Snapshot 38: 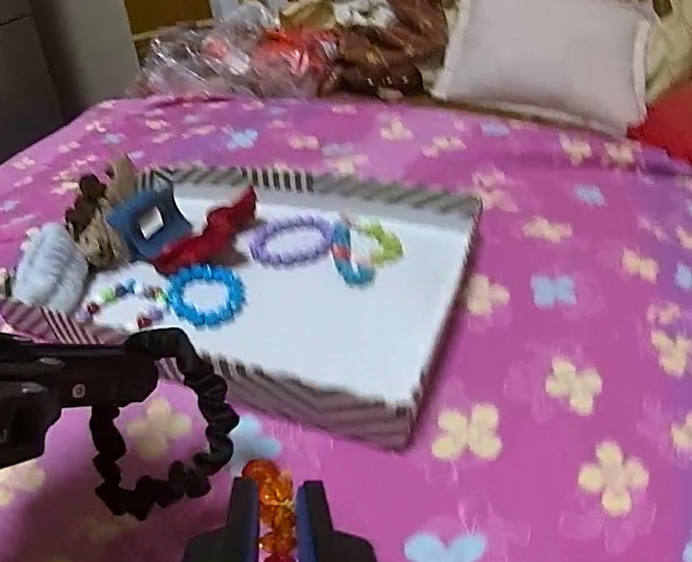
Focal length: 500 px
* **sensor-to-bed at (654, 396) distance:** 0.252 m
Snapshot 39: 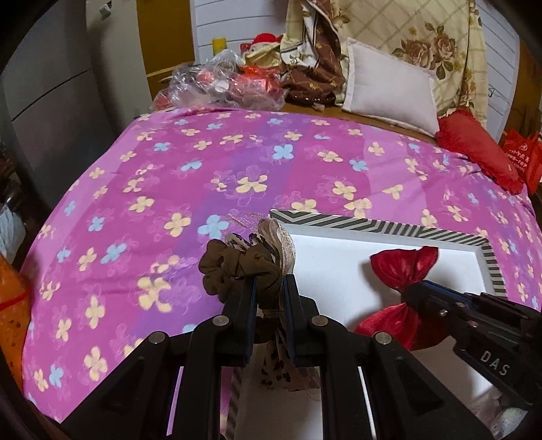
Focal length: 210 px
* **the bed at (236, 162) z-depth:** 0.341 m
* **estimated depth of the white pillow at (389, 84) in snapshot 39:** 0.542 m
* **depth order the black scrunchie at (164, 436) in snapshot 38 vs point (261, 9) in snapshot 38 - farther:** point (261, 9) in snapshot 38
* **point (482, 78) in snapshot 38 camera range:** 0.859 m
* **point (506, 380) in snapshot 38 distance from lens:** 0.270 m
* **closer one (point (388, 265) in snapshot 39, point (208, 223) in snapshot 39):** point (388, 265) in snapshot 39
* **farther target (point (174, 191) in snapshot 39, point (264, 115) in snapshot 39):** point (264, 115) in snapshot 39
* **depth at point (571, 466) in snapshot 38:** 0.218 m
